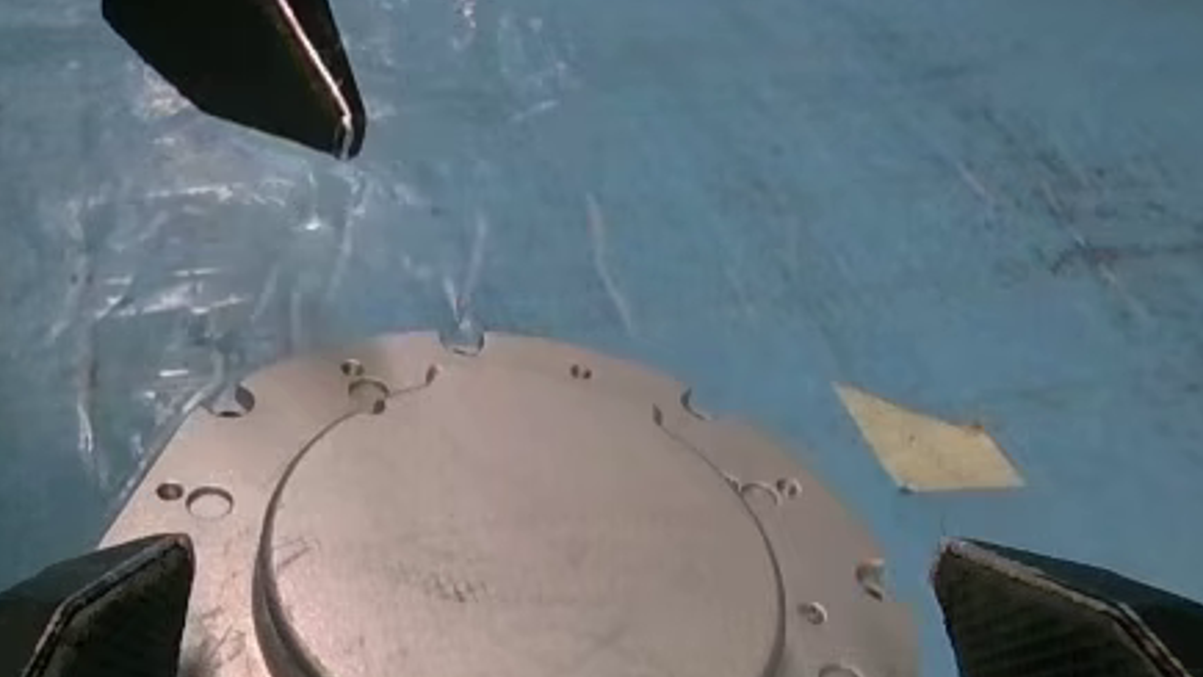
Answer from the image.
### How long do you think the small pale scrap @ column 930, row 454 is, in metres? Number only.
0.029

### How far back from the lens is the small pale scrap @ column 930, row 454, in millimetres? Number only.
200

